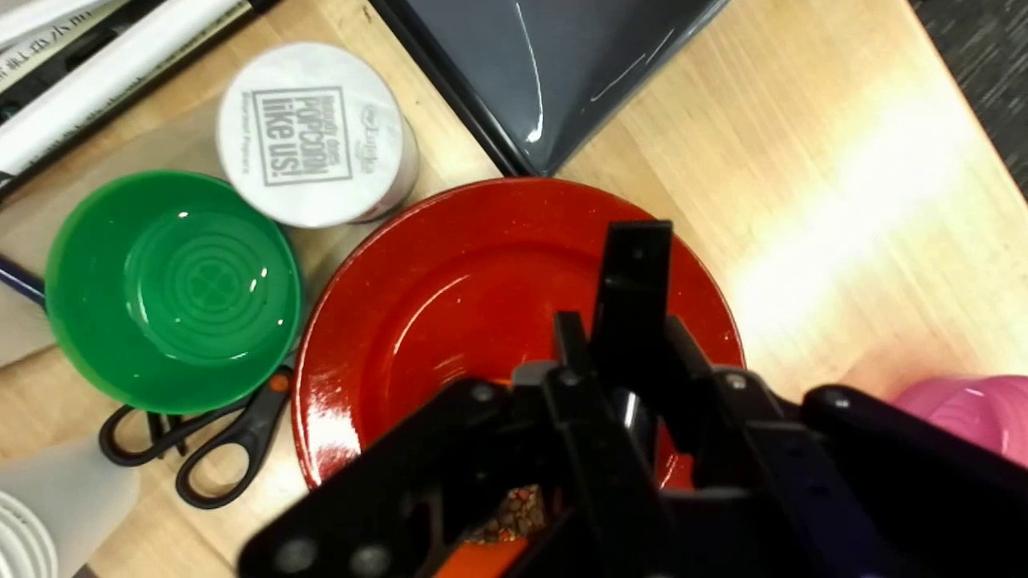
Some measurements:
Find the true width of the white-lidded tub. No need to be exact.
0.08 m
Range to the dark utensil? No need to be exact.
0.16 m
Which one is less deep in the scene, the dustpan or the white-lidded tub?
The white-lidded tub
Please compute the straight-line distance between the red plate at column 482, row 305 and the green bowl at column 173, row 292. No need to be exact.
0.17 m
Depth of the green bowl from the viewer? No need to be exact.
0.32 m
